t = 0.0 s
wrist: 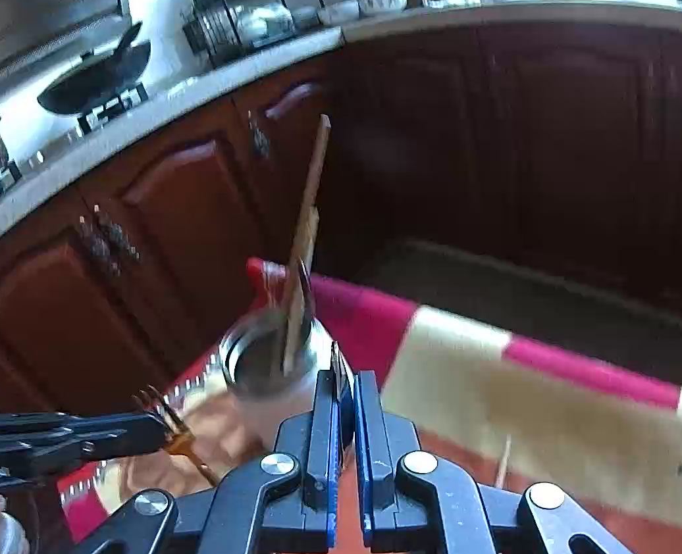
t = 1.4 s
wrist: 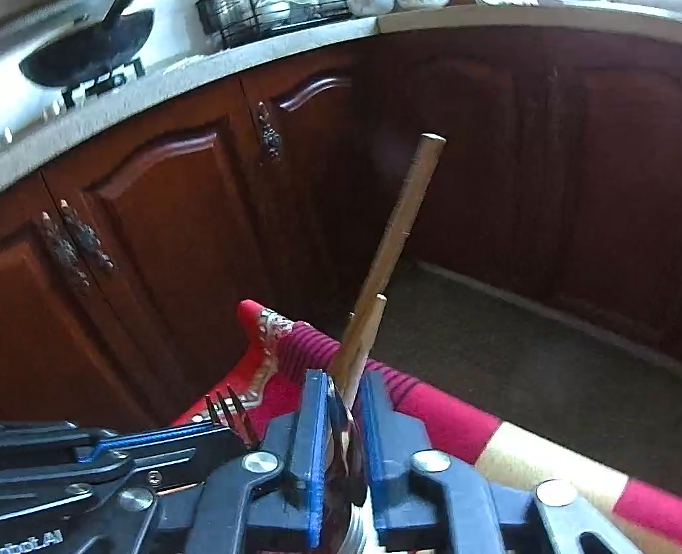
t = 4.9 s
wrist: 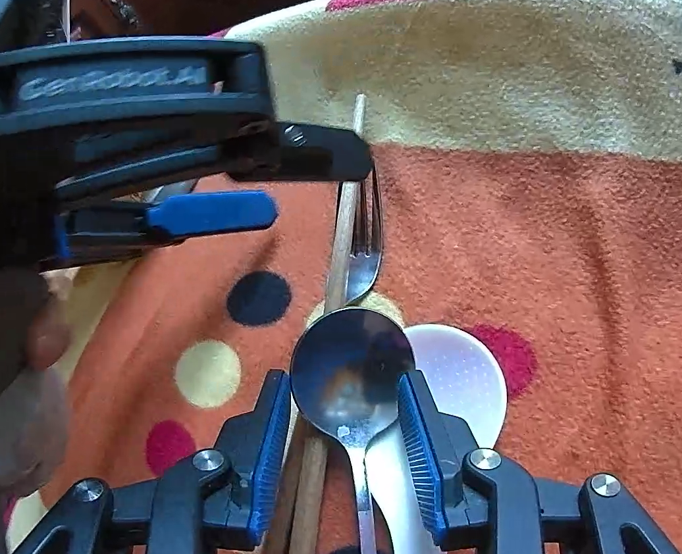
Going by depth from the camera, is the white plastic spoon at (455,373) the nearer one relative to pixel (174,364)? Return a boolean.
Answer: true
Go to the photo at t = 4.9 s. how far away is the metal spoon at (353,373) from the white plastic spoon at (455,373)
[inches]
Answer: 1.2 inches
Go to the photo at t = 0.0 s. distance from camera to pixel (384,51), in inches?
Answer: 36.4 inches
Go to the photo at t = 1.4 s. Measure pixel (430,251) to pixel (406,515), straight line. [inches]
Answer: 44.2 inches
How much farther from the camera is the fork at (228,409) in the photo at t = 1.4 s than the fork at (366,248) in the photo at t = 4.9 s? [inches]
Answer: 7.6 inches
